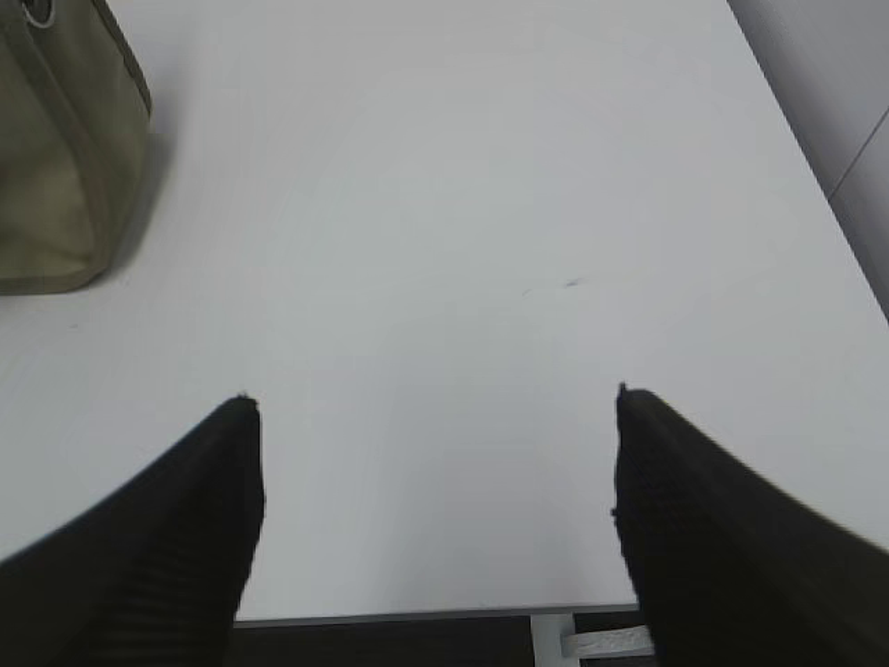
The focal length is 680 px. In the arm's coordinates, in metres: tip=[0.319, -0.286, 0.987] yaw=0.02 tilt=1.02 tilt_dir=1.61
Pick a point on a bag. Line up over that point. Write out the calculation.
Bag: at (75, 100)
Where the gripper would land: (442, 645)
Error right in the image: about -0.200 m
Error up in the image: about 0.263 m
Image right, in the arm's axes = (cos(yaw), sin(yaw)) = (cos(0.02), sin(0.02)) = (1.000, 0.020)
Image up, in the arm's axes = (-sin(yaw), cos(yaw)) = (-0.020, 1.000)
Move = error right * image right + error up * image up = -0.200 * (1.000, 0.020) + 0.263 * (-0.020, 1.000) = (-0.205, 0.259) m
Target = tip + move = (0.319, -0.286) + (-0.205, 0.259) = (0.114, -0.027) m
Distance to move = sqrt((-0.205)^2 + 0.259^2) = 0.330 m
Lined up already (within 0.02 m)? 0.330 >= 0.02, so no
